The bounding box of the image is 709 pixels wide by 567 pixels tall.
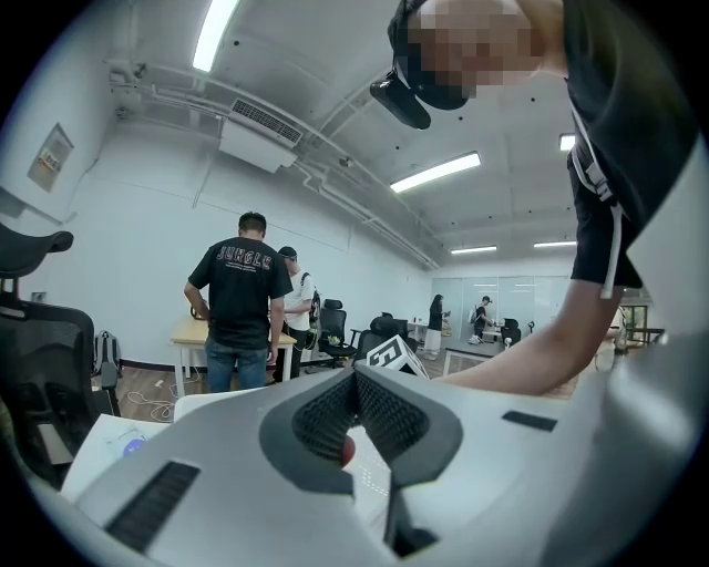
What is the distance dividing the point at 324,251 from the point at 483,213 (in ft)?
14.243

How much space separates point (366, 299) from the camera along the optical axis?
384.8 centimetres

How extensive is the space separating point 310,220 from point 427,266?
5202 millimetres

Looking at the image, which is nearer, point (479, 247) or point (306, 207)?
point (306, 207)

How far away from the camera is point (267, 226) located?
2.328 metres

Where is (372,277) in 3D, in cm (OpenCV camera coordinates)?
(45.1, -15.0, 401.4)

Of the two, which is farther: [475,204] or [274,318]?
[475,204]

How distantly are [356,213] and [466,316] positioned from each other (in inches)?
185.03

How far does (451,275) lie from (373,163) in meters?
4.583

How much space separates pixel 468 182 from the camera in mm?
2803

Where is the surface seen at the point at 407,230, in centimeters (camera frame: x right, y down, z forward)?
(148.0, -147.6, 444.2)

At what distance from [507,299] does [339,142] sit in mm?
5963

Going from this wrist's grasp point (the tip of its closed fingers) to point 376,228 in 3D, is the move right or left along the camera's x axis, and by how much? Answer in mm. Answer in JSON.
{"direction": "right", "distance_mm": 488}

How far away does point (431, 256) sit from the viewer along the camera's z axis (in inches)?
221.59

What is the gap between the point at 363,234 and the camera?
3.841m

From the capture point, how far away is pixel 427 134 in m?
1.977

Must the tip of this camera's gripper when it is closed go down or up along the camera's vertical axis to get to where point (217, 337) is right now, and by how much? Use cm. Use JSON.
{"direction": "down", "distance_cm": 24.1}

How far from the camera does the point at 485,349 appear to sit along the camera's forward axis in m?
1.672

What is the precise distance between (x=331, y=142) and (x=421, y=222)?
2.651m

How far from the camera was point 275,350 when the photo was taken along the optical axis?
3.287ft

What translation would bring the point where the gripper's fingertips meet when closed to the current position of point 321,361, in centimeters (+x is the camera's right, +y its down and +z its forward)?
(-61.0, 140.6, 281.8)

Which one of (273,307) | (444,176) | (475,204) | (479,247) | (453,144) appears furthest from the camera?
(479,247)

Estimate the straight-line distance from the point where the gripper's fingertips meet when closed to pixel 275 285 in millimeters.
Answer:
930

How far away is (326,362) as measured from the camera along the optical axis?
2.953 m

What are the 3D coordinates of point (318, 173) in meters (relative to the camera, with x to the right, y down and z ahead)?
(-0.528, -1.640, 2.194)

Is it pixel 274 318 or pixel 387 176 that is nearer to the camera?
pixel 274 318

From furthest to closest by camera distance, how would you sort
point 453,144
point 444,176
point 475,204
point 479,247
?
point 479,247, point 475,204, point 444,176, point 453,144
